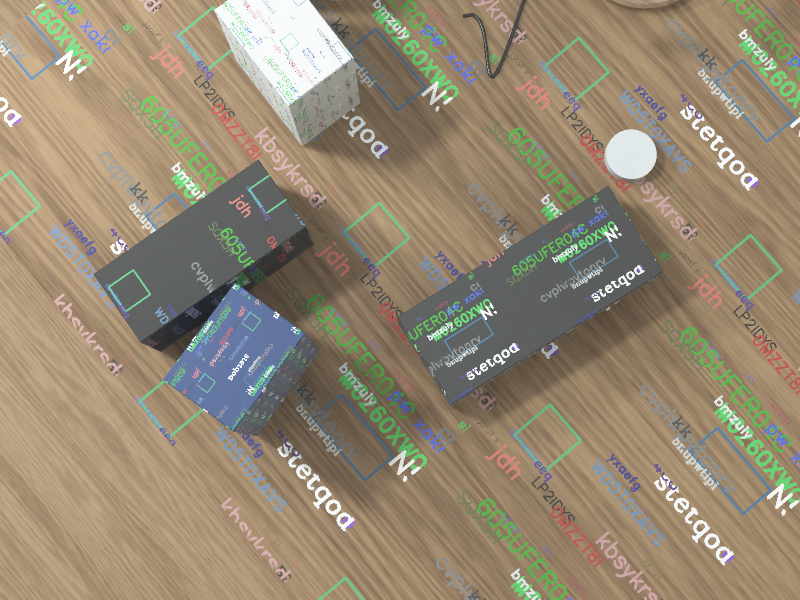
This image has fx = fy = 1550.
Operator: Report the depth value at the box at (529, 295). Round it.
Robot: The box at (529, 295) sits about 4 feet away.
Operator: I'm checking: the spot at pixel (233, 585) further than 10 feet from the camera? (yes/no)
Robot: no
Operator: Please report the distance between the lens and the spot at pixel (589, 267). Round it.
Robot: Somewhere near 4 feet.
